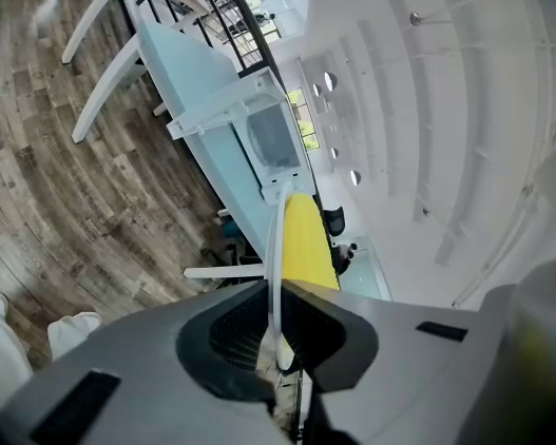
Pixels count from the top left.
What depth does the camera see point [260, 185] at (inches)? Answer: 30.1 inches
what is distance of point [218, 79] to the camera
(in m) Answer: 0.517 meters
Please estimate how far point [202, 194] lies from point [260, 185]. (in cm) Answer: 89.2 centimeters
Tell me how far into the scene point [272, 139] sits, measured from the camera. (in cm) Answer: 67.6 centimeters
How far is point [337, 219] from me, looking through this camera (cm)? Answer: 137.7 centimeters
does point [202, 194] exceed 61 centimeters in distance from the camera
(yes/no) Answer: yes
